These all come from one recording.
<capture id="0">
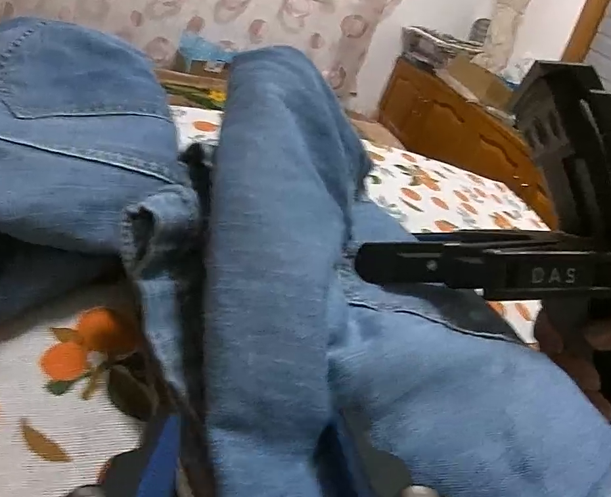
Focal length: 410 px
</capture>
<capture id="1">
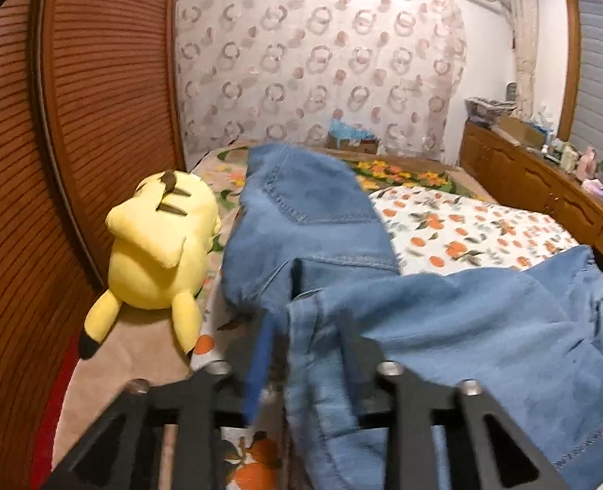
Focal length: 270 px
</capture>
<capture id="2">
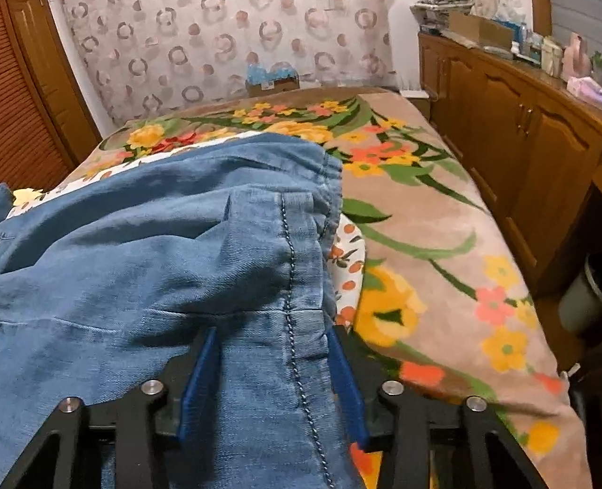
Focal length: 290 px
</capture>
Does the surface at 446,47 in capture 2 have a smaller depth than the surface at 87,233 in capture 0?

no

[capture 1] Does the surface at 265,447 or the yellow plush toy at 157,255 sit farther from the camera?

the yellow plush toy at 157,255

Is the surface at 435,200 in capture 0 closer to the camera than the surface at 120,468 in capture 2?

no

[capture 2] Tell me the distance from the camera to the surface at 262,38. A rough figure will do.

1501 millimeters

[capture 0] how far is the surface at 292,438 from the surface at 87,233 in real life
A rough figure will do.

105 millimeters

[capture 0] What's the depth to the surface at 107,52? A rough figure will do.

253 millimeters

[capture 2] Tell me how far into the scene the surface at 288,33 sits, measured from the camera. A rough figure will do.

1483 millimeters

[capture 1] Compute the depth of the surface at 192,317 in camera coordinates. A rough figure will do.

466 millimeters

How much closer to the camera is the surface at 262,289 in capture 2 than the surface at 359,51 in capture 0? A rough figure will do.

1836 millimeters

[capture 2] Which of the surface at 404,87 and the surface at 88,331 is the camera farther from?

the surface at 404,87

